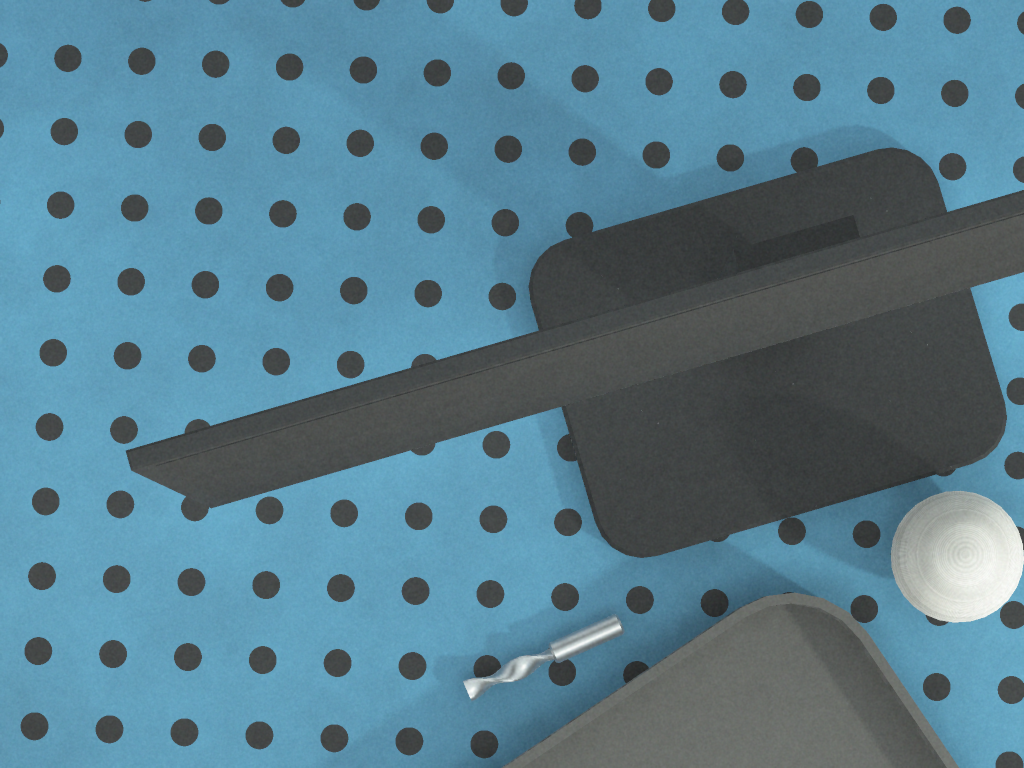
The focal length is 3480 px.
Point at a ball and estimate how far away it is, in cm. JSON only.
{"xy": [957, 556], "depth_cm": 172.8}
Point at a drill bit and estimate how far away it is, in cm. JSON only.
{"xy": [554, 652], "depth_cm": 177.9}
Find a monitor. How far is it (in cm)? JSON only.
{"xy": [715, 415], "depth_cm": 179.0}
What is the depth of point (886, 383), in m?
1.791
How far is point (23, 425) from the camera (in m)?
1.799
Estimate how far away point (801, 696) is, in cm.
178.6
